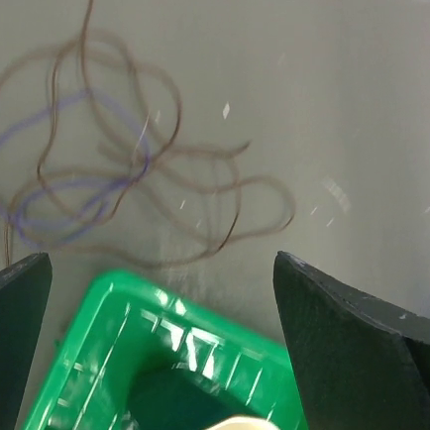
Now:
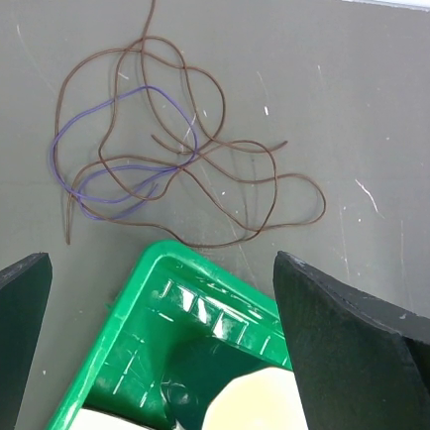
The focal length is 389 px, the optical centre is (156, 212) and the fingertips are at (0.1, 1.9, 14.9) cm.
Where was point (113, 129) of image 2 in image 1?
[53, 142]
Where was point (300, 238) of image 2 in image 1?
[269, 247]
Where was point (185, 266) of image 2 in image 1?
[139, 296]
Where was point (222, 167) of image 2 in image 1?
[180, 177]
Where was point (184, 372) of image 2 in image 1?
[147, 404]
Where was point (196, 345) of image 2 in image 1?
[158, 375]
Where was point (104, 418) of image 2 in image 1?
out of view
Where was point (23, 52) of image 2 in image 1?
out of view
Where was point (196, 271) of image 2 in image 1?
[151, 301]
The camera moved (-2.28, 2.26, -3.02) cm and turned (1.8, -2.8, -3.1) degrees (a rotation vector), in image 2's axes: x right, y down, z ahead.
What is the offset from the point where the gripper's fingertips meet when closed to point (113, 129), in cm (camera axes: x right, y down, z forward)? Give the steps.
Match in image 1: (53, 142)
Lens distortion: small
Corrected for the turn = (53, 142) rotated by (-1.8, 2.8, 3.1) degrees = (77, 150)
Parallax in x = 77 - 113 = -36 px
Pixels from centre = 77 - 156 = -79 px
Depth = (focal length * move right - pixels from centre * move ahead) / parallax = (389 * (-2.28) - (-79) * (-3.02)) / (-36) = (-886.92 - 238.58) / (-36) = -1125.5 / (-36) = 31.3 cm
Right of the camera = (x - centre x) * depth / focal length = (113 - 156) * 31.3 / 389 = -3.5 cm
Down from the camera = (y - centre y) * depth / focal length = (129 - 212) * 31.3 / 389 = -6.7 cm
From the fingertips = (right, down, depth) - fingertips = (-3.5, -6.7, 31.3) - (0.1, 1.9, 14.9) = (-3.6, -8.6, 16.4) cm
Between the fingers? no
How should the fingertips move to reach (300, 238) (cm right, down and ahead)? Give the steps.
Match in image 1: (269, 247)
Lens distortion: small
Corrected for the turn = (269, 247) rotated by (-1.8, 2.8, 3.1) degrees = (288, 267)
Parallax in y = 267 - 238 = 29 px
Pixels from centre = 267 - 212 = 55 px
Depth = (focal length * move down - pixels from centre * move ahead) / parallax = (389 * 2.26 - 55 * (-3.02)) / 29 = (879.14 - (-166.1)) / 29 = 1045.24 / 29 = 36.0 cm
Right of the camera = (x - centre x) * depth / focal length = (300 - 156) * 36.0 / 389 = 13.3 cm
Down from the camera = (y - centre y) * depth / focal length = (238 - 212) * 36.0 / 389 = 2.4 cm
From the fingertips = (right, down, depth) - fingertips = (13.3, 2.4, 36.0) - (0.1, 1.9, 14.9) = (13.2, 0.5, 21.1) cm
Between the fingers? no
